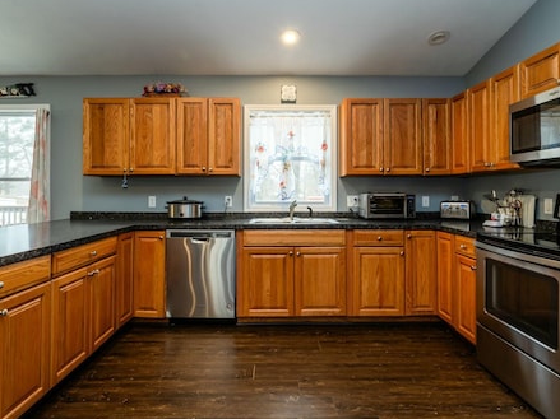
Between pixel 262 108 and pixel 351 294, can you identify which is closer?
pixel 351 294

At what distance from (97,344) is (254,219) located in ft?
5.59

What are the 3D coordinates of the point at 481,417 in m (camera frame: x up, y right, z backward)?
(-1.09, 1.06, -1.91)

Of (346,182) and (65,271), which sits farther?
(346,182)

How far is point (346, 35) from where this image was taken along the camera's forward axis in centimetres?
301

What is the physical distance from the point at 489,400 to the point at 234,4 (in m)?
3.21

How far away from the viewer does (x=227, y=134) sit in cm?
332

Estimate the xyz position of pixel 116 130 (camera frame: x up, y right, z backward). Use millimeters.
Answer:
(781, -1597, -3287)

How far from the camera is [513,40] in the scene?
2.93 m

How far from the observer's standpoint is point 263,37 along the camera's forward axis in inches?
119

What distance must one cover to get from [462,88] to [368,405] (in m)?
3.31

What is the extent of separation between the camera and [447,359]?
2528 mm

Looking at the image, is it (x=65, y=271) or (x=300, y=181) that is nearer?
(x=65, y=271)

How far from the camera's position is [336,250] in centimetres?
308

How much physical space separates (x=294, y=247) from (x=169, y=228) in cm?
112

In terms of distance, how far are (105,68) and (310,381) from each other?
3.48 metres

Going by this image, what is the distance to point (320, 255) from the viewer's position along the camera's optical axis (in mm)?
3076

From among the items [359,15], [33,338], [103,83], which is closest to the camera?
[33,338]

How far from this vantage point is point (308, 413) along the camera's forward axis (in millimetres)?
1920

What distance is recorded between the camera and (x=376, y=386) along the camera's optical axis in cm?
218

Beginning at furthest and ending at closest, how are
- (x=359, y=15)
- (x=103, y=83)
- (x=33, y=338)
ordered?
(x=103, y=83) → (x=359, y=15) → (x=33, y=338)

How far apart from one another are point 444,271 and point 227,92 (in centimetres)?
273

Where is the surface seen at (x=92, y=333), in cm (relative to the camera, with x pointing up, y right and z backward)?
(-83, -128, -238)
